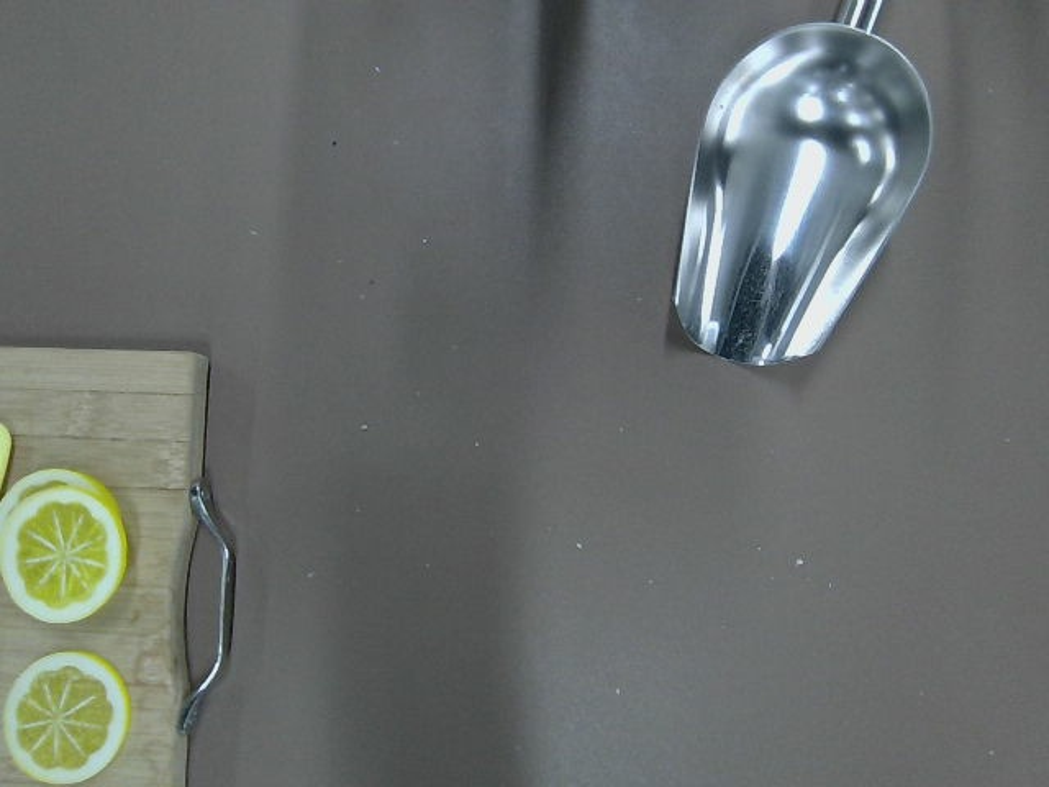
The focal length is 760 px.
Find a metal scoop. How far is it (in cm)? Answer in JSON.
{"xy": [817, 131], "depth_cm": 34.6}
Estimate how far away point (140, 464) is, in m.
0.357
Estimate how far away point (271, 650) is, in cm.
36.5
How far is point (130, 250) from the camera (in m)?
0.383
